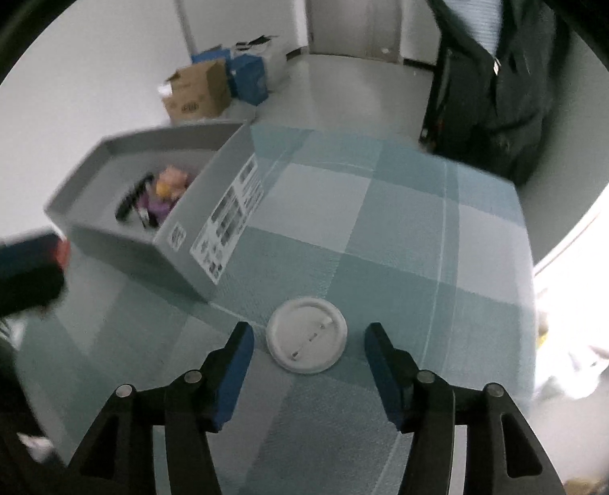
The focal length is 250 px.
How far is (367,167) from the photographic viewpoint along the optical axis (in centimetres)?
19.1

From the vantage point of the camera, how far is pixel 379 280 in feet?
0.44

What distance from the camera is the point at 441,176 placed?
0.18 m

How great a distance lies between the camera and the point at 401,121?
39.04 inches

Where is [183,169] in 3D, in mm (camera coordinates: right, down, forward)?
(-100, -66, 182)

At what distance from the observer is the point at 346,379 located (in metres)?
0.11

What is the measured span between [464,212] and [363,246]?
8.8 cm

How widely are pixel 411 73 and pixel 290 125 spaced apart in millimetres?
1322

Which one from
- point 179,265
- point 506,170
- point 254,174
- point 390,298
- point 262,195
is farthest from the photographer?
point 506,170

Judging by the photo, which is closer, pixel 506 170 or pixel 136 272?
pixel 136 272

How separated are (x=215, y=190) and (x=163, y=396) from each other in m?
0.10

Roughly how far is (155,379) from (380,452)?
0.415ft

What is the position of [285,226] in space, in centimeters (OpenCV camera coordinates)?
(-1.2, -1.3, 16.2)

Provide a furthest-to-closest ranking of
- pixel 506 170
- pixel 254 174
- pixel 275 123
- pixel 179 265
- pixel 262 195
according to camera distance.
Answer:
pixel 275 123 → pixel 506 170 → pixel 262 195 → pixel 254 174 → pixel 179 265

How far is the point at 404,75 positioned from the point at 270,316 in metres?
2.02

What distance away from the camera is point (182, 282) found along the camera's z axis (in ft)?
0.38

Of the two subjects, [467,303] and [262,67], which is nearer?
[467,303]

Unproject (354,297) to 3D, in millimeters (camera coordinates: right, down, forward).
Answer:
(27, 27, 130)

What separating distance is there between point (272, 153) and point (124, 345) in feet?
0.64

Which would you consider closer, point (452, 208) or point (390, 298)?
point (390, 298)

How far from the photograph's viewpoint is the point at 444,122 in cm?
32.7

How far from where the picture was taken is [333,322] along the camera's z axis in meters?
0.12

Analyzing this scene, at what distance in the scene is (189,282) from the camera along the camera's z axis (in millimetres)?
114
